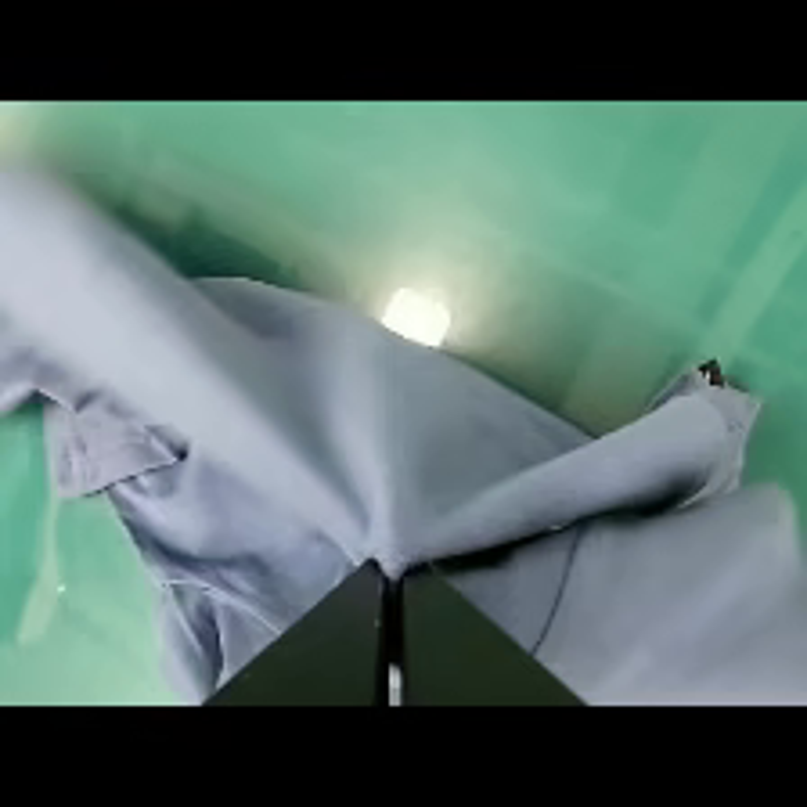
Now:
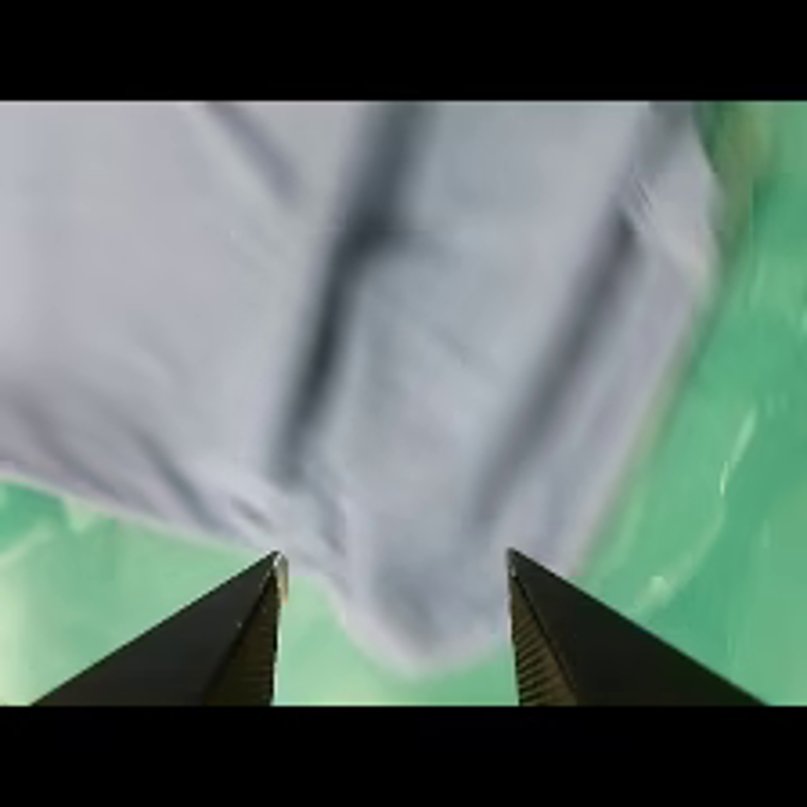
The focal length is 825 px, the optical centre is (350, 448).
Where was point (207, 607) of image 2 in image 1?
on the gripper
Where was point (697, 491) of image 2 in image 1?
out of view
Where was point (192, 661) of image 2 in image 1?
on the gripper
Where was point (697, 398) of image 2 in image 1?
out of view
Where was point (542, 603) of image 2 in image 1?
on the gripper
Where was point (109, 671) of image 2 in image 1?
on the gripper
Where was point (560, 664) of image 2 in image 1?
on the gripper
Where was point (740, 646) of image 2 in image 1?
out of view
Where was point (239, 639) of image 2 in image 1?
on the gripper
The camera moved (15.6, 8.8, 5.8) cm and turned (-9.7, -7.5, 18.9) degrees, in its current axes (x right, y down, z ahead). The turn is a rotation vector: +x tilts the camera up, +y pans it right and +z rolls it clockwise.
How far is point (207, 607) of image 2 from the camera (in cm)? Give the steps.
Match in image 1: it moves with the camera, so can't triangulate
Depth by eye ≈ 13.8 cm
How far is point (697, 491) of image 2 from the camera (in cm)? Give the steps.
Match in image 1: out of view, so can't triangulate
Depth by eye ≈ 31.4 cm
